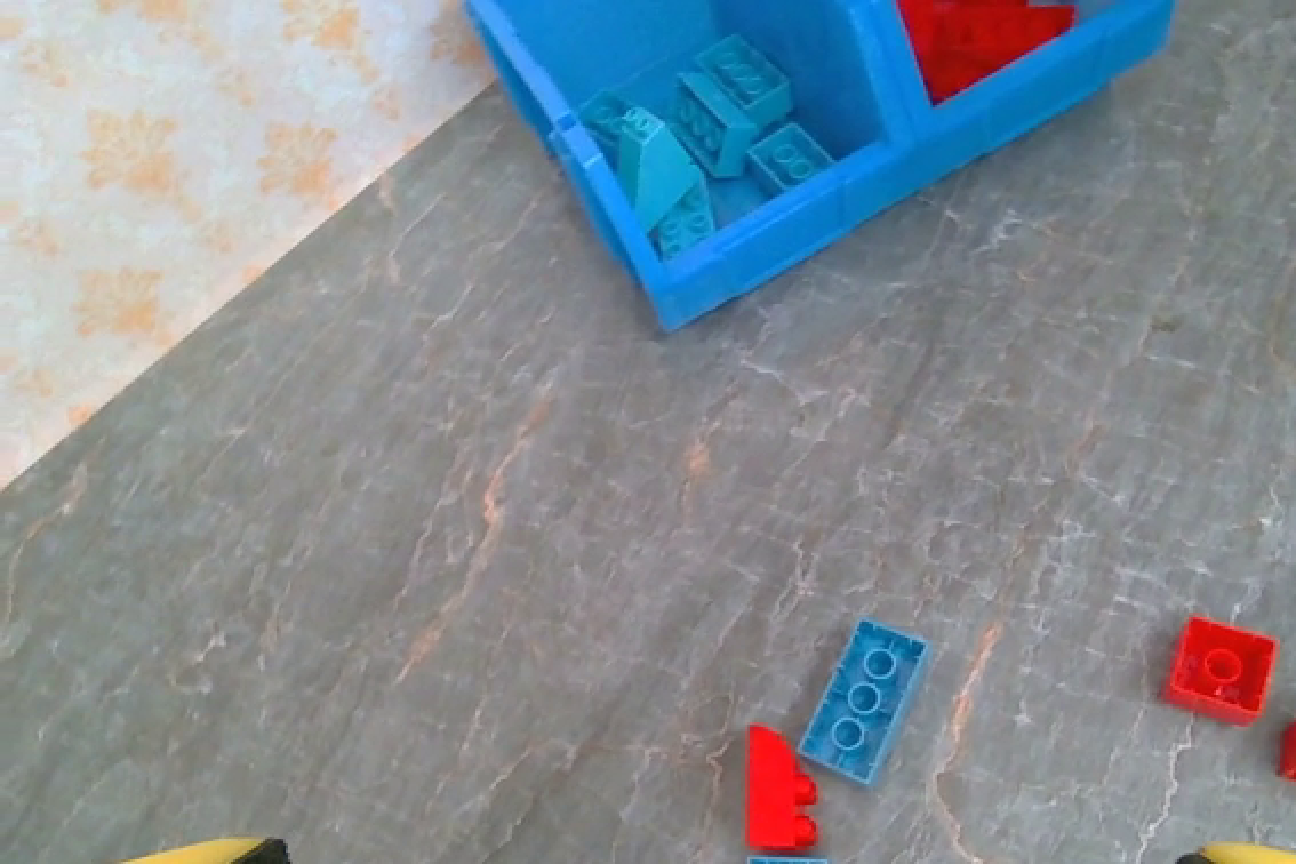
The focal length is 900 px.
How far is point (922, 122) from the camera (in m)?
0.438
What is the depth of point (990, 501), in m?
0.414
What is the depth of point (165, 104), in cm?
51.4
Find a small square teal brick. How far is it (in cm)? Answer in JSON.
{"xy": [785, 158], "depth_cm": 50.3}
